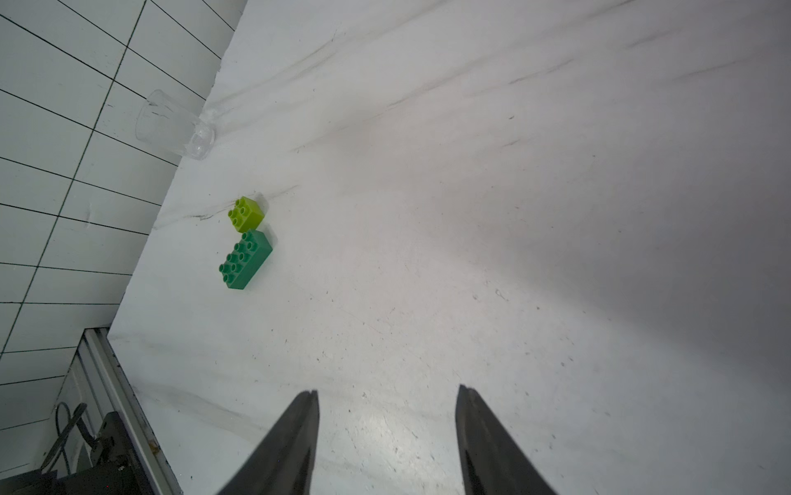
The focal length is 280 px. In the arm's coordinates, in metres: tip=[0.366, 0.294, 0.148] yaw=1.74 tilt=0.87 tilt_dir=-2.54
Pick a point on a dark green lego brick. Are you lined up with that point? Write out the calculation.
Dark green lego brick: pixel (253, 248)
Where the gripper would land if lowered vertically: (463, 372)
Error right in the image ≈ -0.223 m
Error up in the image ≈ 0.113 m
Image right, in the arm's axes = (cos(yaw), sin(yaw)) = (cos(1.74), sin(1.74)) = (-0.168, 0.986)
Image up, in the arm's axes = (-sin(yaw), cos(yaw)) = (-0.986, -0.168)
Move = error right · image right + error up · image up = -0.223 · (-0.168, 0.986) + 0.113 · (-0.986, -0.168) = (-0.074, -0.239) m
Target = tip + move = (0.366, 0.294) + (-0.074, -0.239) = (0.292, 0.055) m
Distance to move = √((-0.074)² + (-0.239)²) = 0.250 m
Lined up (within 0.02 m)? 0.250 ≥ 0.02, so no
